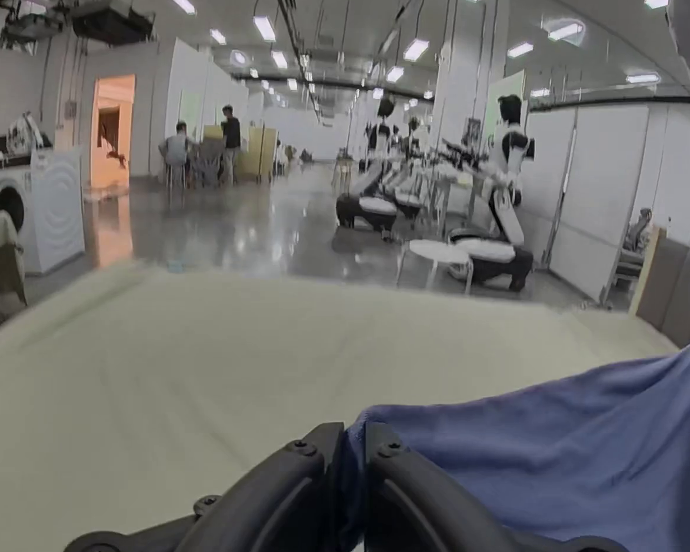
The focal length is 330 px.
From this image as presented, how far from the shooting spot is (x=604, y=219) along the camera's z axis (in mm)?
2375

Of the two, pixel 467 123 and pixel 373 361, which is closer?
pixel 373 361

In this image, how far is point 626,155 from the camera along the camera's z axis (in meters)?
2.048

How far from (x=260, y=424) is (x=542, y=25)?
9.017 metres

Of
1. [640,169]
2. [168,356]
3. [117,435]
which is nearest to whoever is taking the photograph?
[117,435]

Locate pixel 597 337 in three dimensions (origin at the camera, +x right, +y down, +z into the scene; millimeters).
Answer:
(785, 188, 833)

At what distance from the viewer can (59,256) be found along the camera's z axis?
1.875 m

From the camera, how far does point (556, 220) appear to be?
3.121 meters

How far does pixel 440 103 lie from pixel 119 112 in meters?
6.628

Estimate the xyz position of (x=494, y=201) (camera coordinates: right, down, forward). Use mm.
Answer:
(1206, -609, 2495)

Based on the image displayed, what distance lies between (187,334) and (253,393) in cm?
23.0

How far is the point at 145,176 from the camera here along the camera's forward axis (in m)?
6.088

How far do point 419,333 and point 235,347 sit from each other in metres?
0.413

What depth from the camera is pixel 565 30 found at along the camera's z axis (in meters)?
5.258

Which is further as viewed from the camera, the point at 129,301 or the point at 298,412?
the point at 129,301

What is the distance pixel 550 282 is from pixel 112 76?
860.8cm

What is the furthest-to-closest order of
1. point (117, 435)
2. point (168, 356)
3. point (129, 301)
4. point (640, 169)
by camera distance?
point (640, 169) → point (129, 301) → point (168, 356) → point (117, 435)

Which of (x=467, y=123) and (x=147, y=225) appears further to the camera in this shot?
(x=467, y=123)

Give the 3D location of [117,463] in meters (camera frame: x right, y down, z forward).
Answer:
(-0.292, 0.236, 0.318)

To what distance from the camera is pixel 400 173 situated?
5.053 meters

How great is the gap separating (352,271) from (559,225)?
2.331 m

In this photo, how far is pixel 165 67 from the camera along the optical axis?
5.337 meters

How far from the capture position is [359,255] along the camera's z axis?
10.250 ft
